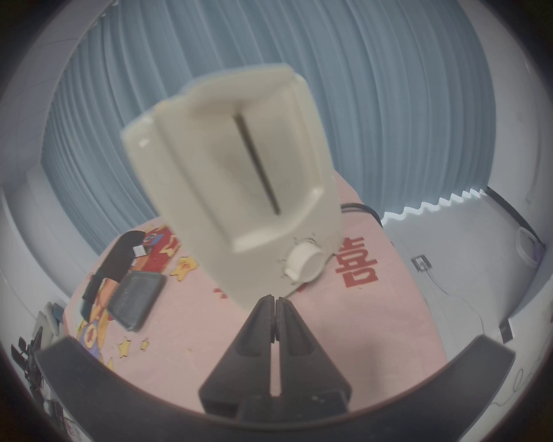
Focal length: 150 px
1. What distance is the spot at pixel x=390, y=247 from the camera at? Report lengths in m.
0.134 metres
2. Tell me if the spot at pixel x=320, y=193 is nearer to the camera than 0.06 metres.
No
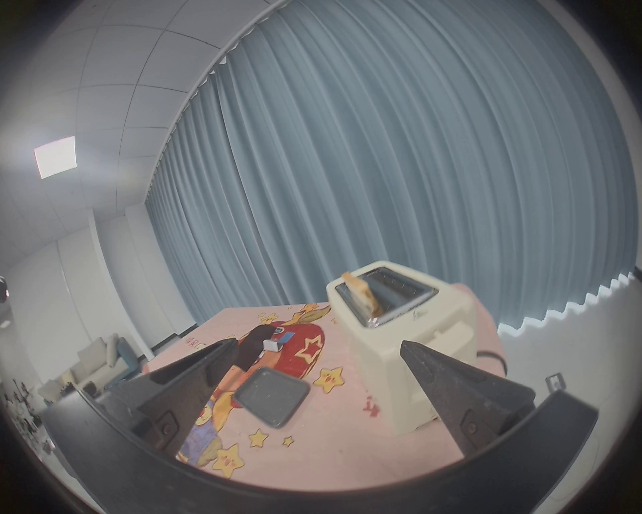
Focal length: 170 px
3. What distance is the spot at pixel x=306, y=149 from the camera at? Report lengths in m.
0.938 metres
4. Tell me if the spot at pixel x=234, y=255 is nearer to the camera than 0.85 metres.
No
